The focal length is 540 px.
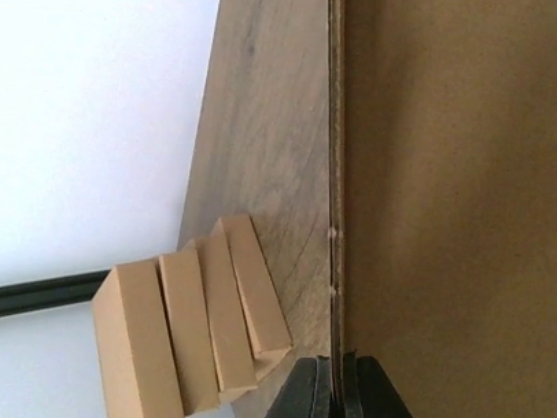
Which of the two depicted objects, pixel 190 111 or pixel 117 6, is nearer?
pixel 117 6

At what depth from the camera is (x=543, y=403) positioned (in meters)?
0.11

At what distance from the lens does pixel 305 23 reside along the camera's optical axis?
15.45 inches

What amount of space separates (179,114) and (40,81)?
6.03 inches

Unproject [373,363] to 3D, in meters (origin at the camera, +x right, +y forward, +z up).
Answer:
(0.016, 0.088, -0.025)

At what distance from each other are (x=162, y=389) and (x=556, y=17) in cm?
39.3

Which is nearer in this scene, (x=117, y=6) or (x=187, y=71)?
(x=117, y=6)

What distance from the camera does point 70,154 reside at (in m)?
0.64

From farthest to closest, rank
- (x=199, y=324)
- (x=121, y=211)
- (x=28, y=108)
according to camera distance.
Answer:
(x=121, y=211) → (x=28, y=108) → (x=199, y=324)

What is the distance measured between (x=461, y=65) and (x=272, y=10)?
1.196ft

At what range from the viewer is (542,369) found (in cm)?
11.0

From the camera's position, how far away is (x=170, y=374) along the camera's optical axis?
1.412 ft

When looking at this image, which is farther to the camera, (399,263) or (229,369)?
(229,369)

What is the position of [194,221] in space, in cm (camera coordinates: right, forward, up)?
(-10.5, 69.7, -1.5)

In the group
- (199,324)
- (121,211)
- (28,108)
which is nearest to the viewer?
(199,324)

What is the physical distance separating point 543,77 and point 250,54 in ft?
1.33

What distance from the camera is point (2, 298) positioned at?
2.427 feet

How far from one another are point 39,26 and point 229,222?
0.26 metres

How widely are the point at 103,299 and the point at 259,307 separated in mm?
146

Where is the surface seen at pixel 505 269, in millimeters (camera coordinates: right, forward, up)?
(47, 107, -12)

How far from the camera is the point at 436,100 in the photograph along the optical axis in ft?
0.34

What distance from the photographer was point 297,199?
1.428 feet

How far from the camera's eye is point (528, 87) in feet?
0.35
